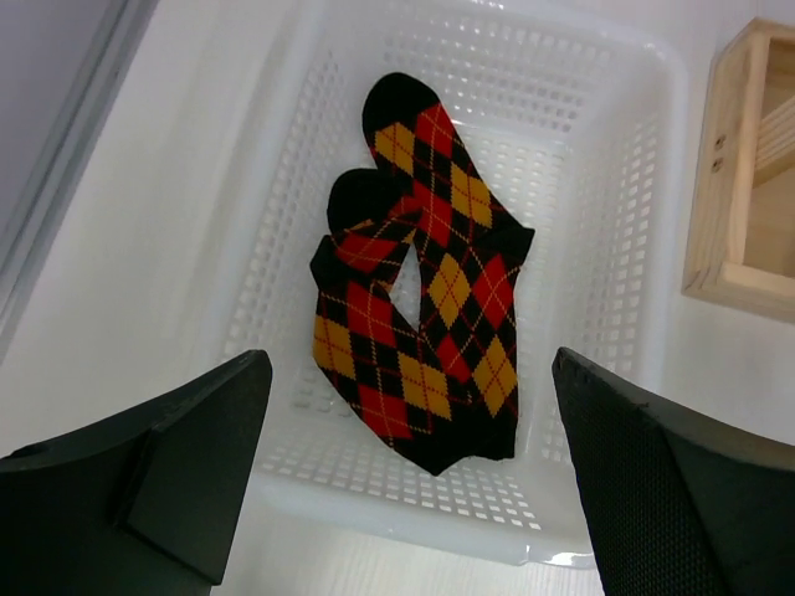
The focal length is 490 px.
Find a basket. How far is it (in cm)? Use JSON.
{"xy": [567, 102], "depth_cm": 38.2}
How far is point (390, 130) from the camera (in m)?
0.401
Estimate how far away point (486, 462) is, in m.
0.347
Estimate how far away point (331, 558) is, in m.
0.344
